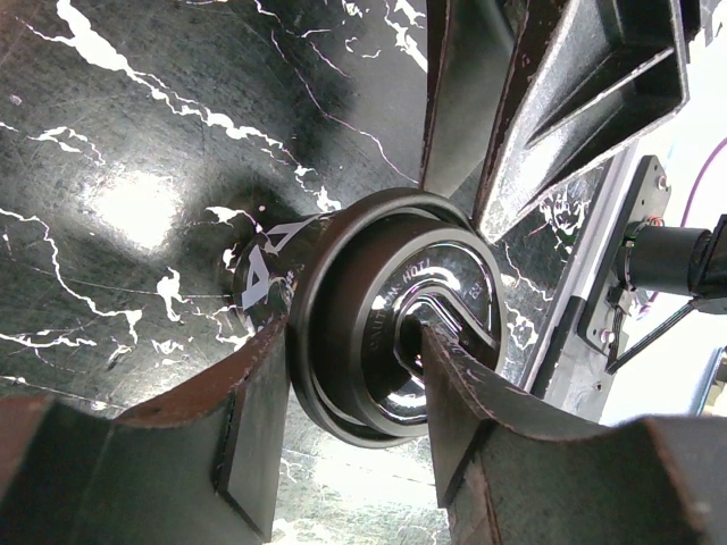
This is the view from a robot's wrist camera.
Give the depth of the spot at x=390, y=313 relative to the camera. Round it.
0.13 meters
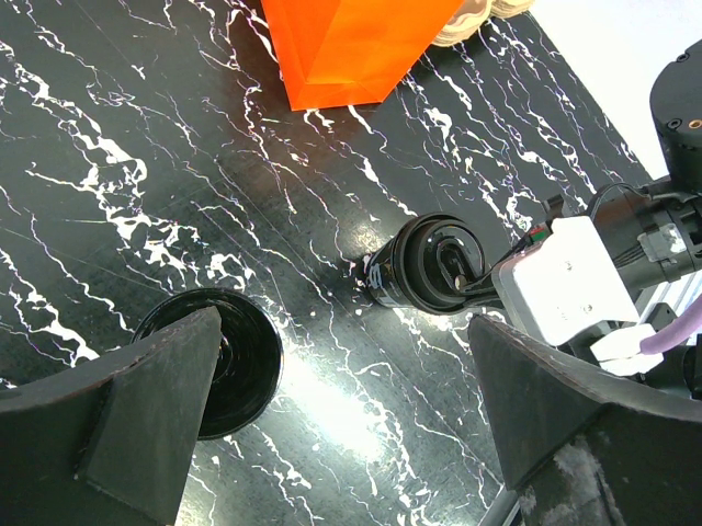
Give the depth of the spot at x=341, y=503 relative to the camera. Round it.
0.40 meters
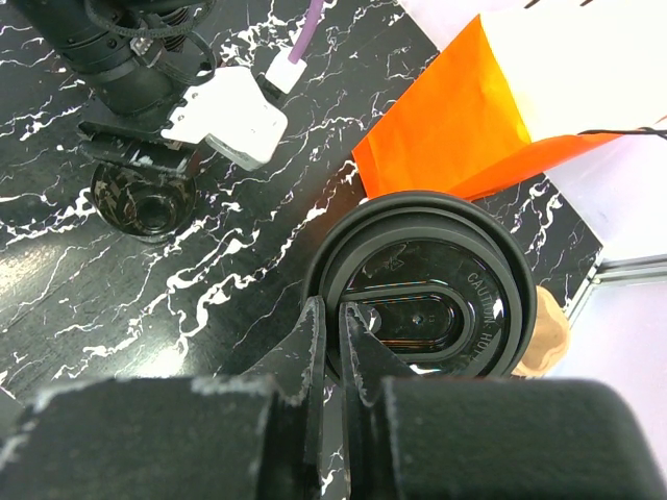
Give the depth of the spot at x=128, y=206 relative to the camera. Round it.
0.45 meters
